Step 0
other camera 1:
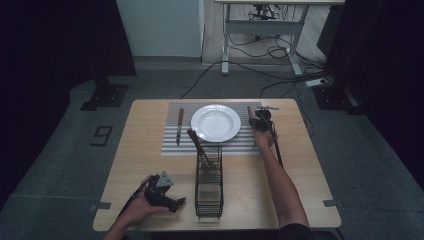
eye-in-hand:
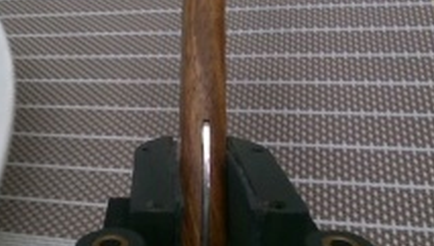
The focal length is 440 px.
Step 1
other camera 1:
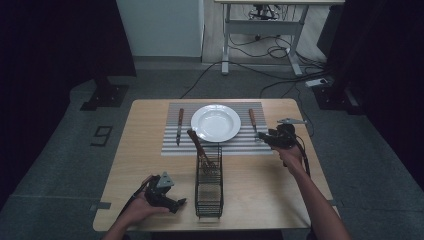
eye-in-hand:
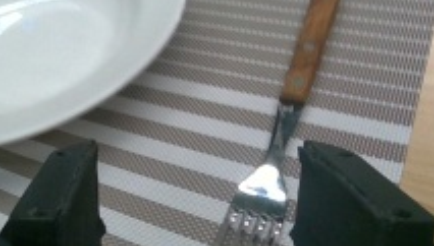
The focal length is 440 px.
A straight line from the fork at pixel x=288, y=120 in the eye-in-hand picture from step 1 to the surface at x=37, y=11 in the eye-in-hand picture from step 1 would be 19.9 centimeters long.
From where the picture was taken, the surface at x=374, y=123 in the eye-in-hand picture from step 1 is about 22.1 centimeters away.
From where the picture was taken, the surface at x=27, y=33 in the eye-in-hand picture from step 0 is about 18.0 centimeters away.
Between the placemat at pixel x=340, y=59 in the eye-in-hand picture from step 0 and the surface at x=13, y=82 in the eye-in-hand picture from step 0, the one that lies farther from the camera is the placemat at pixel x=340, y=59 in the eye-in-hand picture from step 0.
